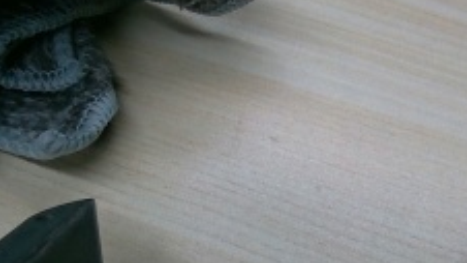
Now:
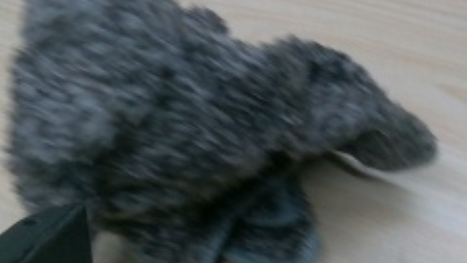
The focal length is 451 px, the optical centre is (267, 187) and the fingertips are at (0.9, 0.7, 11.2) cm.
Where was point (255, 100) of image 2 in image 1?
out of view
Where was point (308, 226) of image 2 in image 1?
[99, 87]
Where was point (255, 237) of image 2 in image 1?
[21, 107]
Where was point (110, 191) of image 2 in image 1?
out of view
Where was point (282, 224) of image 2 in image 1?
[59, 86]
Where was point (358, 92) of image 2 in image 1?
out of view
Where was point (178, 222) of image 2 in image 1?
out of view
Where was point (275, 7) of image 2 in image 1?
out of view
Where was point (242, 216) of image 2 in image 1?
out of view
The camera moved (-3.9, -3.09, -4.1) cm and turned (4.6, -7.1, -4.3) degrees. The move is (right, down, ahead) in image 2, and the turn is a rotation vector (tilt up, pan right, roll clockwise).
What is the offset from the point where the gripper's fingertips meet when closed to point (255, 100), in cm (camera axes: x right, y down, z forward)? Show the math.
Match in image 1: out of view, so can't triangulate
Depth by eye ~ 11.8 cm
Right of the camera = (x - centre x) * depth / focal length = (255 - 267) * 11.8 / 451 = -0.3 cm
Down from the camera = (y - centre y) * depth / focal length = (100 - 187) * 11.8 / 451 = -2.3 cm
Offset = (right, down, depth) - fingertips = (-0.3, -2.3, 11.8) - (0.9, 0.7, 11.2) = (-1.2, -3.0, 0.6) cm
If I closed now, would that point be between the fingertips? no
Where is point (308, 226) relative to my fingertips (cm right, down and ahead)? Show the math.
Match in image 1: (99, 87)
Lens distortion: small
With the camera's turn undone = (99, 87) rotated by (-4.6, 7.1, 4.3) degrees = (168, 118)
Parallax in x = 168 - 308 = -140 px
Pixels from centre = 168 - 267 = -99 px
Depth = (focal length * move right - pixels from centre * move ahead) / parallax = (451 * (-3.9) - (-99) * (-4.1)) / (-140) = (-1758.9 - 405.9) / (-140) = -2164.8 / (-140) = 15.5 cm
Right of the camera = (x - centre x) * depth / focal length = (308 - 267) * 15.5 / 451 = 1.4 cm
Down from the camera = (y - centre y) * depth / focal length = (226 - 187) * 15.5 / 451 = 1.3 cm
Offset = (right, down, depth) - fingertips = (1.4, 1.3, 15.5) - (0.9, 0.7, 11.2) = (0.5, 0.6, 4.3) cm
If I closed now, would that point be between the fingertips? no
